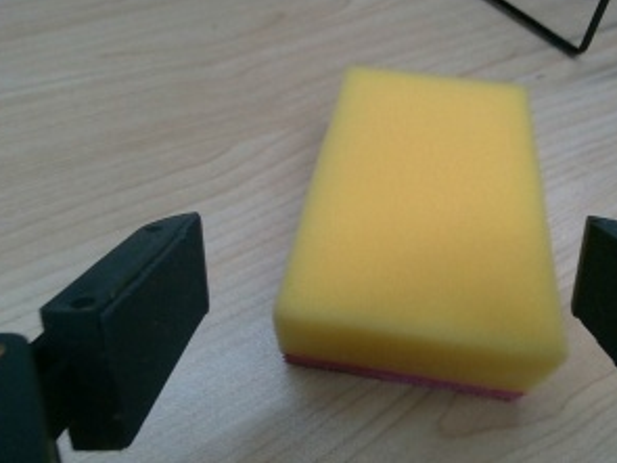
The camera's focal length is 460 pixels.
How wide should I open the fingers to get around the sponge?
Answer:
about 68 mm
What's the camera's distance to the sponge?
Answer:
about 111 mm
